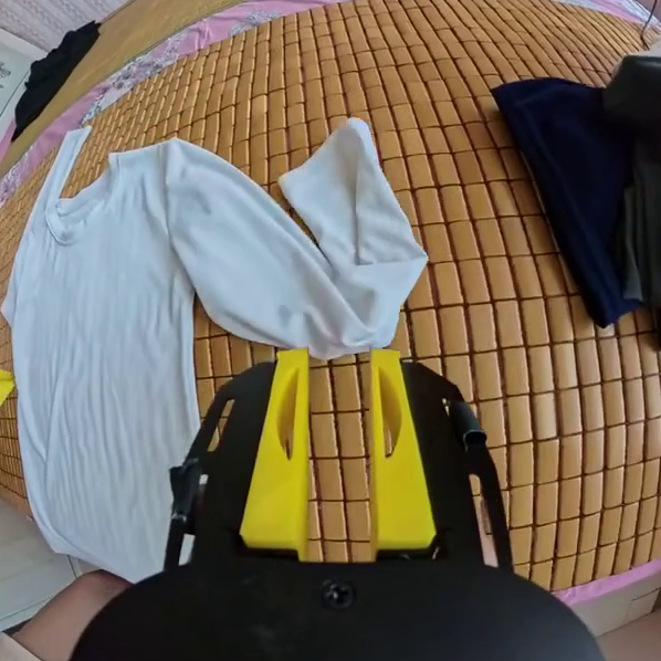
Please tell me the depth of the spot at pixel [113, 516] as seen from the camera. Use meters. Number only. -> 0.277
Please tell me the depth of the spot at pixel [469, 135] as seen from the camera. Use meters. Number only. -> 0.238
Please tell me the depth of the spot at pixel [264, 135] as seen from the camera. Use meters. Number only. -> 0.289
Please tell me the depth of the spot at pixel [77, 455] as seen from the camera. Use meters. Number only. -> 0.302
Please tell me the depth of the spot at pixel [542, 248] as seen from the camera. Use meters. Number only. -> 0.209
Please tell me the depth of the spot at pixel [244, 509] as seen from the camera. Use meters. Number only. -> 0.061
